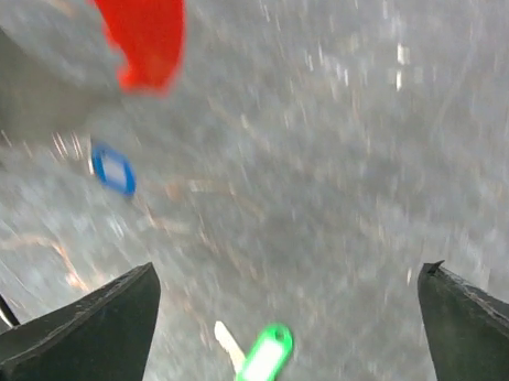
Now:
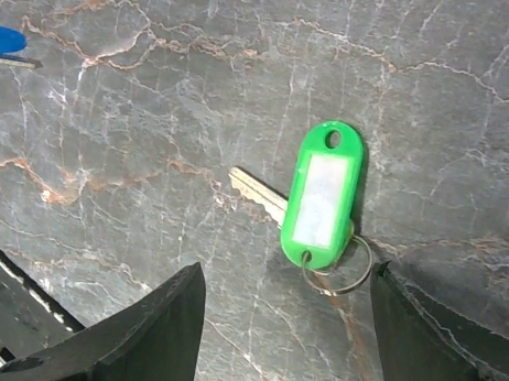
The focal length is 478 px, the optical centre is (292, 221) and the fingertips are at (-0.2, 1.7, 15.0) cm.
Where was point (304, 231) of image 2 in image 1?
[251, 376]
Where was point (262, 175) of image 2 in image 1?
[235, 336]
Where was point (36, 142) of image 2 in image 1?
[82, 244]
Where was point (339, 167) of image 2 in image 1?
[278, 351]
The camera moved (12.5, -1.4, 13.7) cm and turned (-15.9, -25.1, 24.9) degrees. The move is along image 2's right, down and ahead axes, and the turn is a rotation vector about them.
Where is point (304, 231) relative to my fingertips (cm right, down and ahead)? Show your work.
Match in image 1: (251, 376)
Lens distortion: small
Corrected for the turn = (251, 376) rotated by (15.9, 25.1, -24.9) degrees = (504, 203)
Parallax in x = 504 - 304 = 200 px
Pixels from centre = 504 - 292 = 212 px
Depth = (focal length * move right - pixels from centre * move ahead) / parallax = (478 * 12.5 - 212 * 13.7) / 200 = (5975 - 2904.4) / 200 = 3070.6 / 200 = 15.4 cm
Right of the camera = (x - centre x) * depth / focal length = (304 - 292) * 15.4 / 478 = 0.4 cm
Down from the camera = (y - centre y) * depth / focal length = (231 - 221) * 15.4 / 478 = 0.3 cm
Offset = (right, down, depth) - fingertips = (0.4, 0.3, 15.4) - (-0.2, 1.7, 15.0) = (0.6, -1.4, 0.4) cm
Between the fingers? maybe
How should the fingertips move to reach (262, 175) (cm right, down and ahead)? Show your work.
Match in image 1: (235, 336)
Lens distortion: small
Corrected for the turn = (235, 336) rotated by (15.9, 25.1, -24.9) degrees = (471, 173)
Parallax in x = 471 - 262 = 209 px
Pixels from centre = 471 - 292 = 179 px
Depth = (focal length * move right - pixels from centre * move ahead) / parallax = (478 * 12.5 - 179 * 13.7) / 209 = (5975 - 2452.3) / 209 = 3522.7 / 209 = 16.9 cm
Right of the camera = (x - centre x) * depth / focal length = (262 - 292) * 16.9 / 478 = -1.1 cm
Down from the camera = (y - centre y) * depth / focal length = (175 - 221) * 16.9 / 478 = -1.6 cm
Offset = (right, down, depth) - fingertips = (-1.1, -1.6, 16.9) - (-0.2, 1.7, 15.0) = (-0.9, -3.3, 1.9) cm
Between the fingers? no
